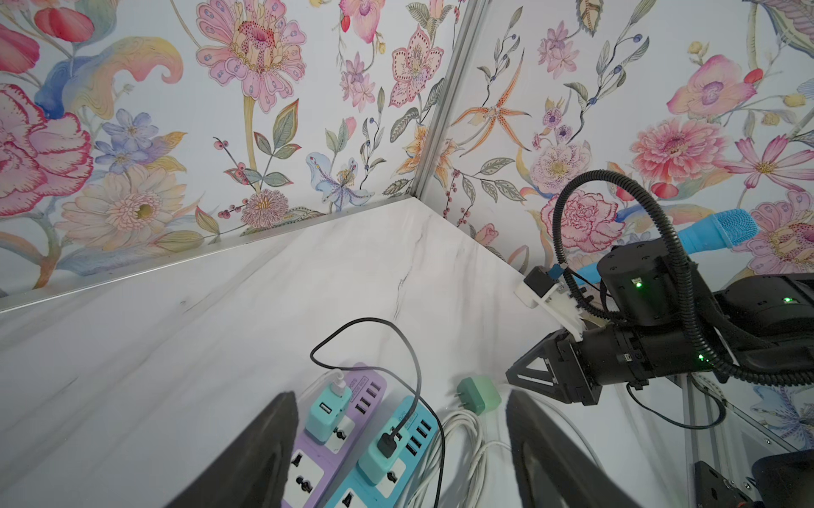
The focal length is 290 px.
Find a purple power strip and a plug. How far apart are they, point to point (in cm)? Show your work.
Purple power strip: at (318, 459), depth ≈ 27.3 cm
Plug: at (329, 408), depth ≈ 27.0 cm
Difference across the image ≈ 4.9 cm
Depth difference = 27.3 − 27.0 = 0.3 cm
Total distance = √(difference across the image² + depth difference²) = √(4.9² + 0.3²) = 4.9 cm
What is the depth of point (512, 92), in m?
0.665
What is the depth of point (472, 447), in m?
0.345
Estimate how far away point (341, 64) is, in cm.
50.8
